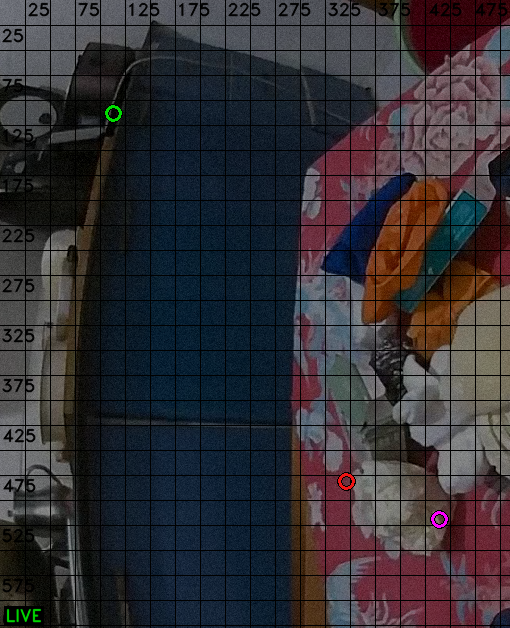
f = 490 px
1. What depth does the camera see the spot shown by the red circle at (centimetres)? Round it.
The depth is 40cm.
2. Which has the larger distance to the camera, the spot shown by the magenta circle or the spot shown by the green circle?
The spot shown by the green circle is further away.
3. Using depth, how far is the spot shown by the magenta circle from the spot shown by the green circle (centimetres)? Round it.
Just about 128cm.
